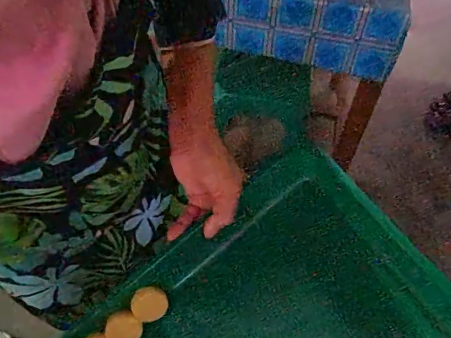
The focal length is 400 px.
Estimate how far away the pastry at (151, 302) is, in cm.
45.0
